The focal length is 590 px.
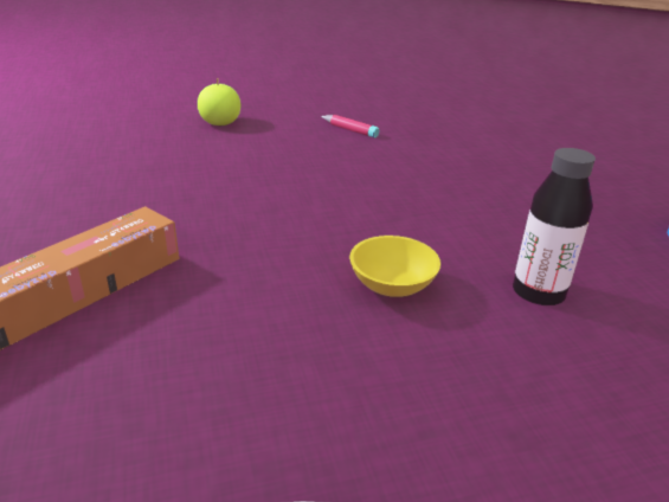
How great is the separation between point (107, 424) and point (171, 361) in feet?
0.222

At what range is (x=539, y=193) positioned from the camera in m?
0.488

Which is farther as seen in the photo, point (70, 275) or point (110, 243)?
point (110, 243)

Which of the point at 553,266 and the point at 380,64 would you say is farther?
the point at 380,64

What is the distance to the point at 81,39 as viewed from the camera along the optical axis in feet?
4.164

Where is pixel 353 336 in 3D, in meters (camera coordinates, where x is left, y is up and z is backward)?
(-0.015, -0.069, -0.478)

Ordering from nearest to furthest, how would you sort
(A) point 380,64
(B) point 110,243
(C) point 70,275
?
(C) point 70,275, (B) point 110,243, (A) point 380,64

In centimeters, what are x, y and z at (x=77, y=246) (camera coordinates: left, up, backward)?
(21.8, 0.4, -49.9)

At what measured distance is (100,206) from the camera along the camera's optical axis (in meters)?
0.645

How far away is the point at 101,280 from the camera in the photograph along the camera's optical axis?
0.499 m

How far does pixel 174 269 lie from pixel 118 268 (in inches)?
2.15

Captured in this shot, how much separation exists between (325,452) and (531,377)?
169mm

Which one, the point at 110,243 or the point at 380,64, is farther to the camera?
the point at 380,64

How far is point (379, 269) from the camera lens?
55.3cm

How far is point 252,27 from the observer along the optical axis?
55.48 inches

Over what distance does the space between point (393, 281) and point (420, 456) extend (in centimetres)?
18.7

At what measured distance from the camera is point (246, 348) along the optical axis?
461mm

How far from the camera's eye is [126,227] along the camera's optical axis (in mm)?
528

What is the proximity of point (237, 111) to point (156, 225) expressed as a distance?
35.9 centimetres

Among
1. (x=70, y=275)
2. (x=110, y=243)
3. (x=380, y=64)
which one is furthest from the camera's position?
(x=380, y=64)

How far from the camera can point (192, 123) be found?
2.838ft

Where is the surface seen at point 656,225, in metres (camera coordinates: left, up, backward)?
(-0.348, 0.028, -0.649)

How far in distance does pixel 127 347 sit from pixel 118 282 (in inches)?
3.13
